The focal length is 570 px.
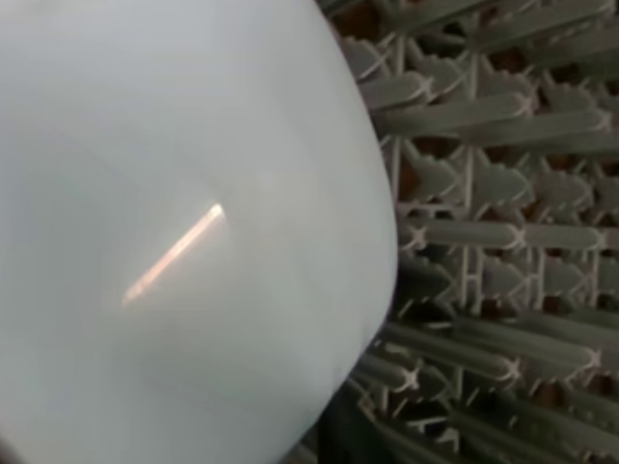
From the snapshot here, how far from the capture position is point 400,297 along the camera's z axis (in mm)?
304

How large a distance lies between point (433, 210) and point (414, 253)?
26 mm

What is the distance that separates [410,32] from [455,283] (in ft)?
0.45

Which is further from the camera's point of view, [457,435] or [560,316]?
[560,316]

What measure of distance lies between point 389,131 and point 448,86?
1.56 inches

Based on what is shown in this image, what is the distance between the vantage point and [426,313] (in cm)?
31.7

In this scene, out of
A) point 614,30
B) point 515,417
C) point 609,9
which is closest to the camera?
point 609,9

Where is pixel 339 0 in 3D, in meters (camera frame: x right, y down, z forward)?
(0.013, -0.101, 0.245)

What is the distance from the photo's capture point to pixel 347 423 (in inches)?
3.10

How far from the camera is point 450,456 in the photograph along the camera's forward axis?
0.909ft

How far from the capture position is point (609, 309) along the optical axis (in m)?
0.40

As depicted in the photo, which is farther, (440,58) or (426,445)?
(440,58)

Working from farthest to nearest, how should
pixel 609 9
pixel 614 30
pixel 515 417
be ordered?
pixel 515 417, pixel 614 30, pixel 609 9

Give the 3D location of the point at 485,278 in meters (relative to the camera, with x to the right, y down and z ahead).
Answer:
(0.099, 0.026, 0.334)

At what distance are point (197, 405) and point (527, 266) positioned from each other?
29.4cm

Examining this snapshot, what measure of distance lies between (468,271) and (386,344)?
0.224 feet

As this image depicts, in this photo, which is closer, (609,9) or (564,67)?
(609,9)

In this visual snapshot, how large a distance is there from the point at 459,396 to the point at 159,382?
0.26 m

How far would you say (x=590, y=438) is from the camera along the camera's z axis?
1.059 feet

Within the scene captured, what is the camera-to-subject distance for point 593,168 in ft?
1.25

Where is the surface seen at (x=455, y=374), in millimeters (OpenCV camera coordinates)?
(80, 78, 324)

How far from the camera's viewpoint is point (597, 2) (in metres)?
0.26

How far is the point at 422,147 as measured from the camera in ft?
1.00
